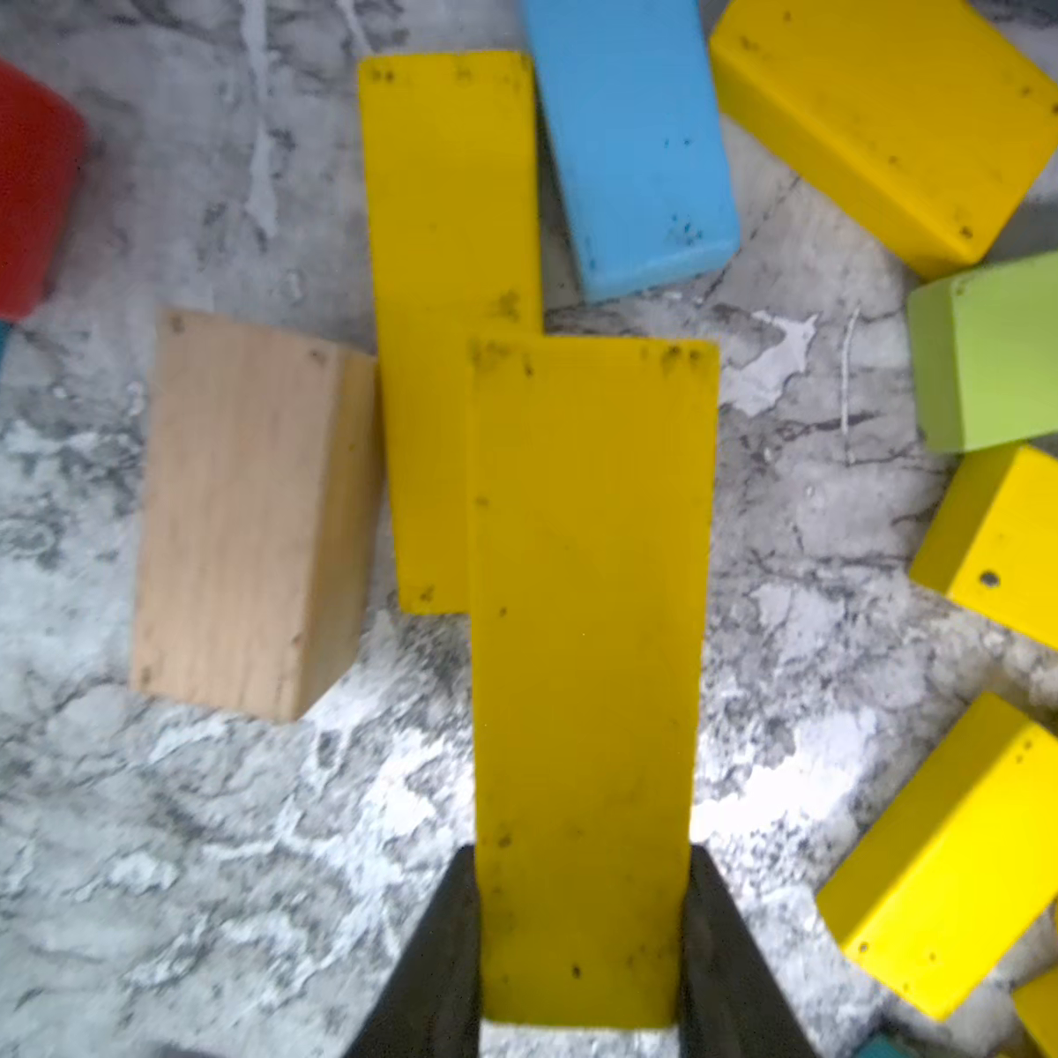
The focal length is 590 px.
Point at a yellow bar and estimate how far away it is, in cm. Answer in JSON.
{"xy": [592, 413], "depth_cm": 6.7}
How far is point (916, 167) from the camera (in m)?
0.099
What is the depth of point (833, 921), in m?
0.128
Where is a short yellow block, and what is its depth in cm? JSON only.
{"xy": [1004, 813], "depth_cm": 11.7}
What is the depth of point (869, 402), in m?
0.118
